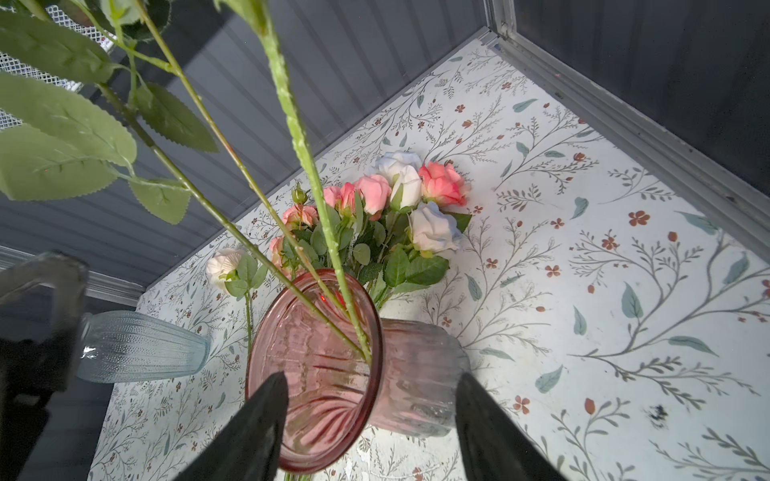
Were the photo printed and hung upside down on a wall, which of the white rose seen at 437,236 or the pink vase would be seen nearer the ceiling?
The pink vase.
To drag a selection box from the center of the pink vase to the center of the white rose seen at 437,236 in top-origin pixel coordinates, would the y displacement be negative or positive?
Negative.
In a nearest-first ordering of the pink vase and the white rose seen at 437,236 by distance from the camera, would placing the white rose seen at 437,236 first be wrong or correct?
Wrong.
